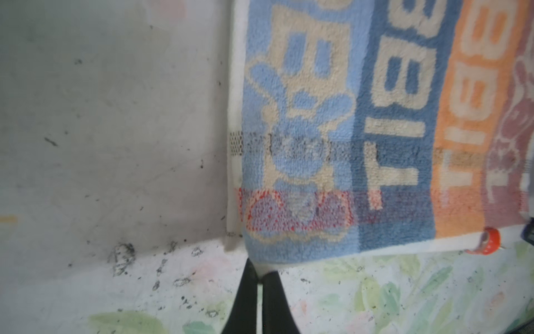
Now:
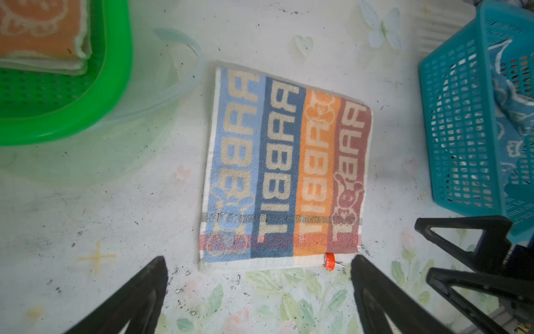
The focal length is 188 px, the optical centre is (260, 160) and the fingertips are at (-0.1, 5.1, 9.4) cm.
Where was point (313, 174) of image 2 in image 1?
[473, 56]
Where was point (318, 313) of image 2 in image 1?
[406, 299]
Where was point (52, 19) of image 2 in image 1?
out of view
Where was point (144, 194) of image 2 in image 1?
[54, 63]
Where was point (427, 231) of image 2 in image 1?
out of view
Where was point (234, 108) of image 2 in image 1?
out of view
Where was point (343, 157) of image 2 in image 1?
out of view
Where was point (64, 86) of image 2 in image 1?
out of view
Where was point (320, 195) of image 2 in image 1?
[479, 107]
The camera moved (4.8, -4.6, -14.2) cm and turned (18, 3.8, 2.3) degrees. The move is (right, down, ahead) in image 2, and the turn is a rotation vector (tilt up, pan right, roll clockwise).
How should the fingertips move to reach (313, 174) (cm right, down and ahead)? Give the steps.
Match in image 1: (473, 56)
Lens distortion: small
With the camera's turn undone = (473, 56) rotated by (-18, -3.8, -2.3) degrees = (423, 121)
Shift in x = 423 - 313 = 110 px
Pixels from centre = 423 - 260 = 163 px
Depth = (focal length × move right - pixels from centre × move ahead) / shift = (188 × 4.8 - 163 × (-14.2)) / 110 = (902.4 - (-2314.6)) / 110 = 3217 / 110 = 29.2 cm
Right of the camera ≈ 8.2 cm
Down from the camera ≈ 2.0 cm
Offset = (right, down, depth) - fingertips = (8.2, 2.0, 29.2) - (-0.1, 5.1, 9.4) = (8.3, -3.1, 19.8) cm
Is that point where the fingertips would close? no
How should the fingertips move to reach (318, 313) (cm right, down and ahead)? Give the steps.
Match in image 1: (406, 299)
Lens distortion: small
With the camera's turn undone = (406, 299) rotated by (-18, -3.8, -2.3) degrees = (442, 400)
Shift in x = 442 - 318 = 124 px
Pixels from centre = 442 - 260 = 182 px
Depth = (focal length × move right - pixels from centre × move ahead) / shift = (188 × 4.8 - 182 × (-14.2)) / 124 = (902.4 - (-2584.4)) / 124 = 3486.8 / 124 = 28.1 cm
Right of the camera ≈ 8.6 cm
Down from the camera ≈ 21.4 cm
Offset = (right, down, depth) - fingertips = (8.6, 21.4, 28.1) - (-0.1, 5.1, 9.4) = (8.7, 16.3, 18.7) cm
Is that point where the fingertips would close? no
